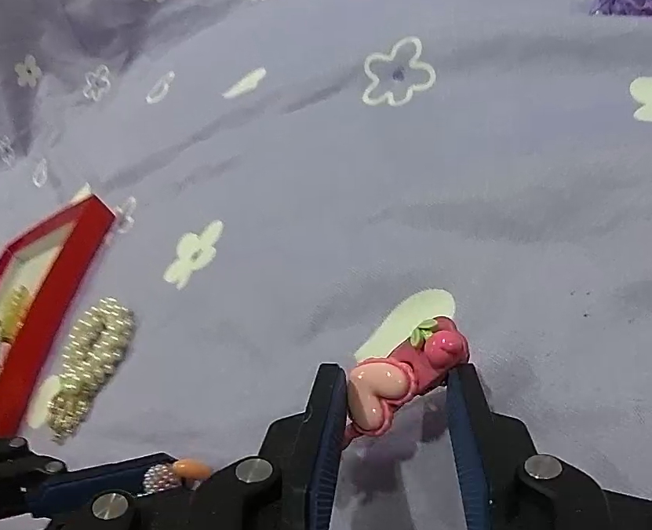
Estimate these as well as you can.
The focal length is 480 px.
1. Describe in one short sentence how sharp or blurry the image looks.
The image is slightly soft, but the main objects are still clear.
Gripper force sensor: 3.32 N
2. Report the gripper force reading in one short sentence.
The gripper force sensor reads 3.32 N.
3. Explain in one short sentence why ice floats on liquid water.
Ice floats because it is less dense than liquid water.
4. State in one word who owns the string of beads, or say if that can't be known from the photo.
Unknown
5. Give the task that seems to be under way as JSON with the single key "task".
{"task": "picking up or moving a small pink ornament with the gripper"}
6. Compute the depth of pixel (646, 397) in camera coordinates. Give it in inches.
Approx. 4.1in
